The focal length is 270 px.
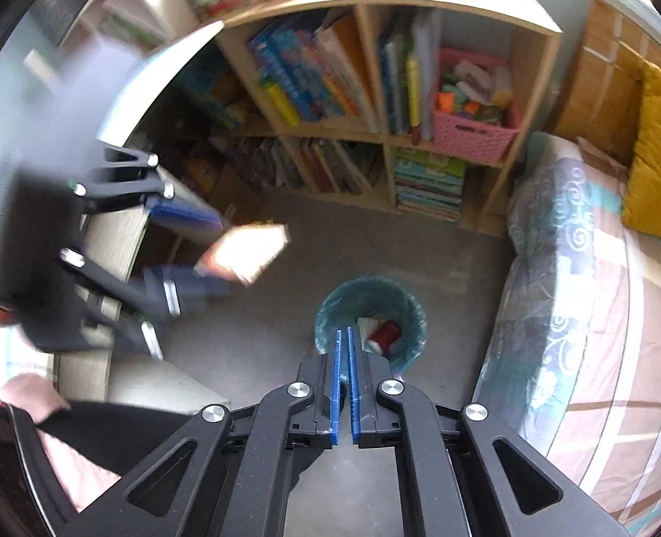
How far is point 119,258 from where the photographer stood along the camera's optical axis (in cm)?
39.1

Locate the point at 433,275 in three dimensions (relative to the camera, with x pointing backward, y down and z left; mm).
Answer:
(-847, 22, -336)

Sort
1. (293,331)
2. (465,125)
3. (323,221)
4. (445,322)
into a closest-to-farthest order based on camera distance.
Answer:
(465,125)
(445,322)
(293,331)
(323,221)

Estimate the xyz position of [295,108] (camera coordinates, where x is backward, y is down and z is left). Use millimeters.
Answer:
(-608, -409, 93)

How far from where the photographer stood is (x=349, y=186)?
3.069ft

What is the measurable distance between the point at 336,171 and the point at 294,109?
0.289 metres

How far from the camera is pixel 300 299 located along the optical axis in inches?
36.70

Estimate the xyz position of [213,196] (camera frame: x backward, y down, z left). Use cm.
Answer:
(-78.6, -22.6, 37.2)

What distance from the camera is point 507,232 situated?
79.2 cm

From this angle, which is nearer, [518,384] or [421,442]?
[421,442]

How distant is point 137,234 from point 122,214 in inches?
2.12

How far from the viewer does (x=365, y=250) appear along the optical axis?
3.042ft

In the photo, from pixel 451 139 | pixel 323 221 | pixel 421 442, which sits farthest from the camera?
pixel 323 221

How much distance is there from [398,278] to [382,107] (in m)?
0.550

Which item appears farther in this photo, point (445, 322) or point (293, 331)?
point (293, 331)

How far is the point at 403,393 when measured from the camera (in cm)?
7.4

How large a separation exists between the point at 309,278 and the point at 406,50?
757mm

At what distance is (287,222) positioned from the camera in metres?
1.023

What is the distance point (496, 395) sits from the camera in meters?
0.468

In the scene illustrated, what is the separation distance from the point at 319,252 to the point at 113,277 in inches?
33.97

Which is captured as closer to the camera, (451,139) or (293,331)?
(451,139)

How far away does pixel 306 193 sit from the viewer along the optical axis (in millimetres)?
1022

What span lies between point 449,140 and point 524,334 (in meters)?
0.430
